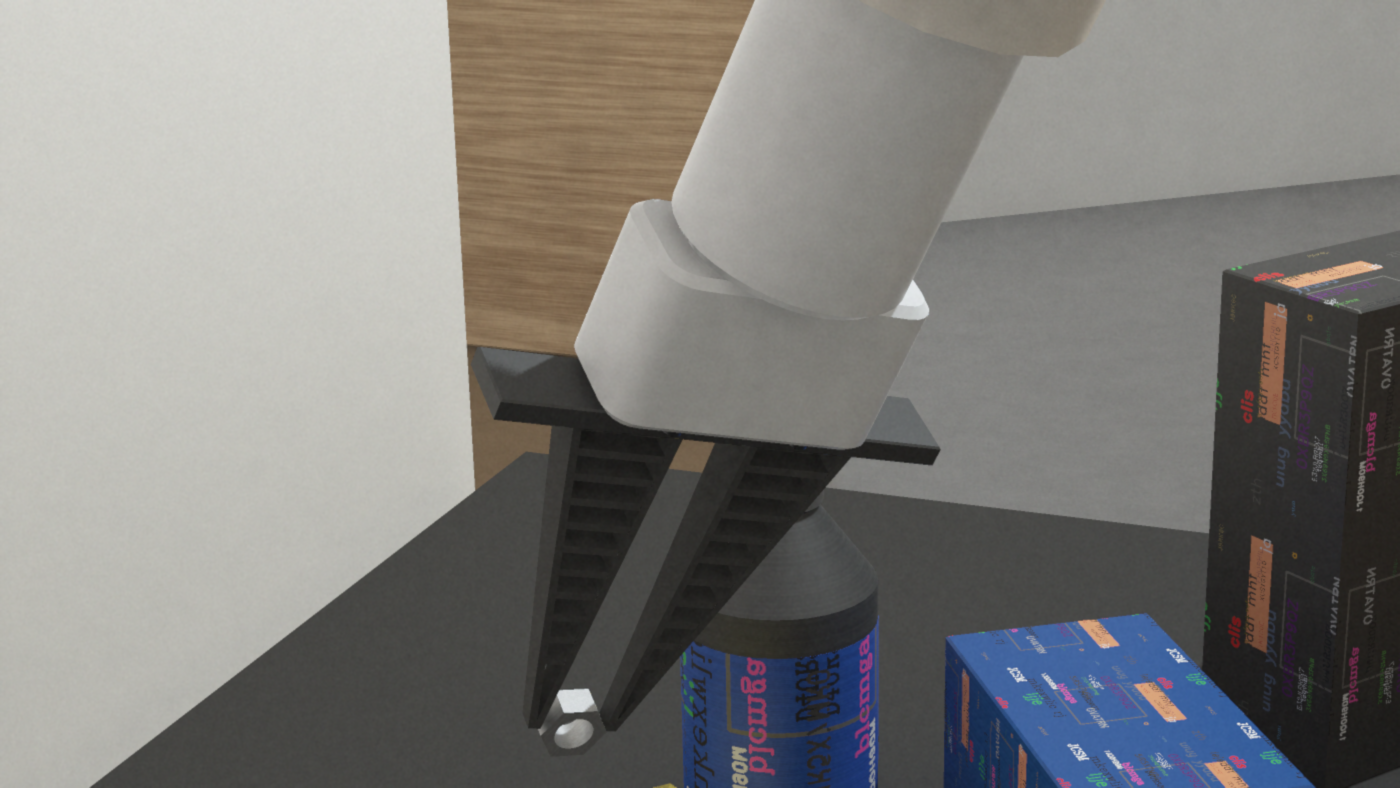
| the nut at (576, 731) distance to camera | 62.4 centimetres |
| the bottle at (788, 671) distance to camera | 75.0 centimetres |
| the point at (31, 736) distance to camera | 87.1 centimetres |
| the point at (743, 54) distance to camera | 51.1 centimetres |
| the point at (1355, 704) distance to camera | 81.5 centimetres |
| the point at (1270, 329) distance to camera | 79.8 centimetres |
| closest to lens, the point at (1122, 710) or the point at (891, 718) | the point at (1122, 710) |
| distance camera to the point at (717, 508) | 58.0 centimetres |
